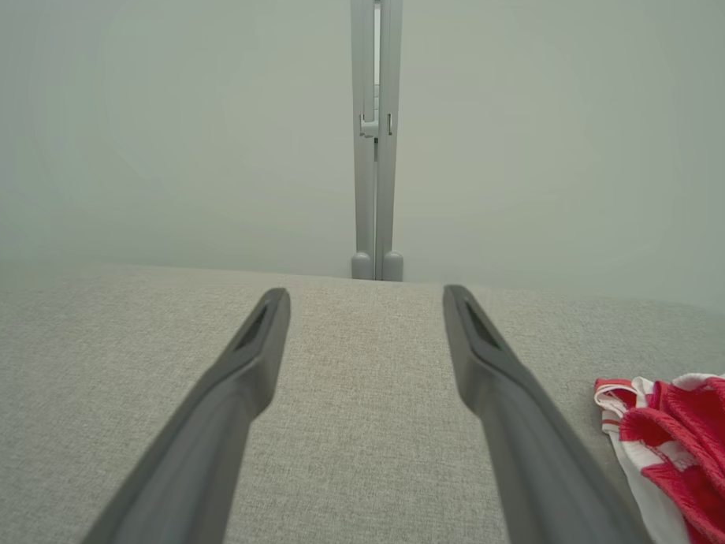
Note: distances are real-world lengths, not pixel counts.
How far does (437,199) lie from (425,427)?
46.0cm

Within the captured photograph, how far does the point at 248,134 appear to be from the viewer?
64.3cm

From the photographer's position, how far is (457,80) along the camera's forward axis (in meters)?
0.559

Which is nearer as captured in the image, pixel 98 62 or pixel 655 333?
pixel 655 333

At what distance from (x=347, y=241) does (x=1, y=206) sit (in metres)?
0.718

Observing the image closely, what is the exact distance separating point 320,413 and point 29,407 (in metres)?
0.215

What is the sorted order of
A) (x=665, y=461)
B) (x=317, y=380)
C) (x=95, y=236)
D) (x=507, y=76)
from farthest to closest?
(x=95, y=236) > (x=507, y=76) > (x=317, y=380) > (x=665, y=461)

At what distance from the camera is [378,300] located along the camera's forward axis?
0.406 meters

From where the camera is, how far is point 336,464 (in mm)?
237

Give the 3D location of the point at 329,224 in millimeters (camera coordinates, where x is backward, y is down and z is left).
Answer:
(-718, -89, 63)

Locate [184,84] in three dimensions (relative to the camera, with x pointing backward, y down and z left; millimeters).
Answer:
(-609, -303, 287)

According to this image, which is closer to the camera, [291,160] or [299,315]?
[299,315]

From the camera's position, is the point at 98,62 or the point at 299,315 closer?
the point at 299,315

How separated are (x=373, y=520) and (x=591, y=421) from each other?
0.167 meters

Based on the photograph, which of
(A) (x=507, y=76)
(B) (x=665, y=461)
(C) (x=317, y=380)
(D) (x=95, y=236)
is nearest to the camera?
(B) (x=665, y=461)

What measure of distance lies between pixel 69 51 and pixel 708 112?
0.956m

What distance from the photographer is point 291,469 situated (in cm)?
23.4

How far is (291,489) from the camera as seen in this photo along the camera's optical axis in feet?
0.735

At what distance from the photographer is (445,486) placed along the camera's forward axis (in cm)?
22.8

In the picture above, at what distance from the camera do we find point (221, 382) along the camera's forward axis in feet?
0.250

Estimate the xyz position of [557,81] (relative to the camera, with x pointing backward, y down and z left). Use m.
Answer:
(-0.532, -0.263, -0.269)

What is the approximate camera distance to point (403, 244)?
2.340 feet

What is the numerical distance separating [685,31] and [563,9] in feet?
0.497
